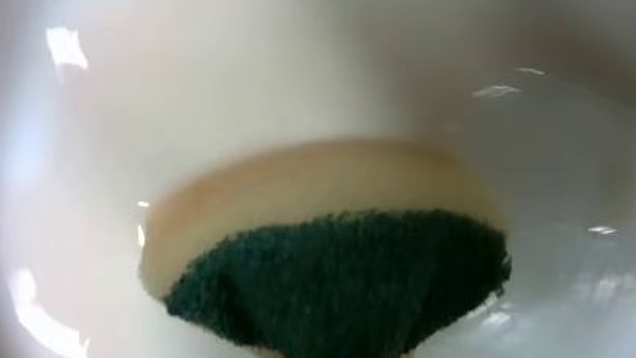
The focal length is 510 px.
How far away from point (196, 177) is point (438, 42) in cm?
4.7

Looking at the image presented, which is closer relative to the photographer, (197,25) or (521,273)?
(197,25)

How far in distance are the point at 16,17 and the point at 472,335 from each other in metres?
0.097

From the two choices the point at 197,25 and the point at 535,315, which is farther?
the point at 535,315

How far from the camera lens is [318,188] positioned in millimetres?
83

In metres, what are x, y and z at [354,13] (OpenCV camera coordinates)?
(0.006, -0.027, 0.082)

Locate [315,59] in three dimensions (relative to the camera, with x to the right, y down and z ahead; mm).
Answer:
(0, -19, 83)

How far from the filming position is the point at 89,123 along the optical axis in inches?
3.25

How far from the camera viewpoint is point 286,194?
0.083 meters

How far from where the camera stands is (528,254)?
0.098 m

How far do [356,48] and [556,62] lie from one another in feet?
0.123

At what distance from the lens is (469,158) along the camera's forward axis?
0.092 meters

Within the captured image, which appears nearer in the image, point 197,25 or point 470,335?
point 197,25

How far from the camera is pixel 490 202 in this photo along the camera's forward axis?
0.095 m

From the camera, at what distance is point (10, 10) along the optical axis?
0.075 meters

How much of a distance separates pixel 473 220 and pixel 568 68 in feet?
0.108

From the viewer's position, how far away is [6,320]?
0.090 metres

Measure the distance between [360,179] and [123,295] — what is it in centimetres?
4.8

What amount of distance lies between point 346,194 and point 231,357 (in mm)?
41

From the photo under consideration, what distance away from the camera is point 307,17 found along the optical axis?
3.18 inches

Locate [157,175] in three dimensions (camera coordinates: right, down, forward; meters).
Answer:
(-0.027, 0.000, 0.086)
